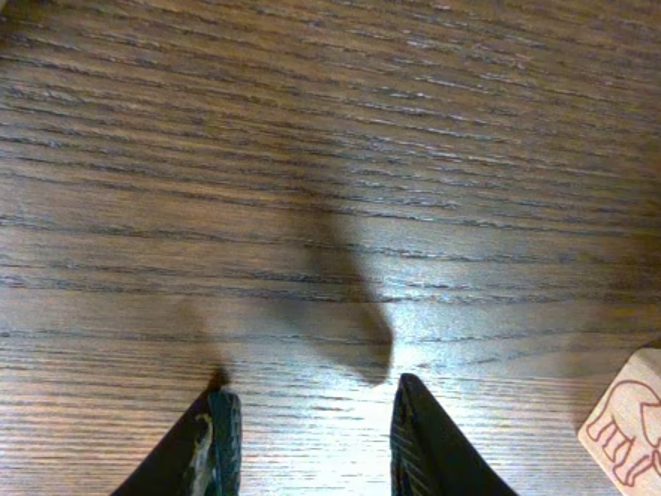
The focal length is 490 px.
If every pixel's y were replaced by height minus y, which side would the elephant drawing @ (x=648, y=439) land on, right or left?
Right
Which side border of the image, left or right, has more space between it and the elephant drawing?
Left
